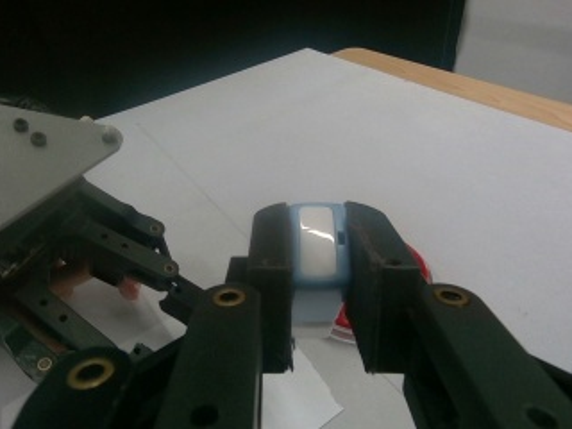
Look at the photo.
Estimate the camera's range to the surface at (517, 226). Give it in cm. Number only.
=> 27.0
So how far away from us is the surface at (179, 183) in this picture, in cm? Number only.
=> 35.5
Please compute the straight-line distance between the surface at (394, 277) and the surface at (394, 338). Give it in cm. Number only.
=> 1.3
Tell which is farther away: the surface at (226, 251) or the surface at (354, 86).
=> surface at (354, 86)
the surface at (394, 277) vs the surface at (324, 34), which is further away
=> surface at (324, 34)
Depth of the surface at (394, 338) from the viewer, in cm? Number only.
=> 7.6
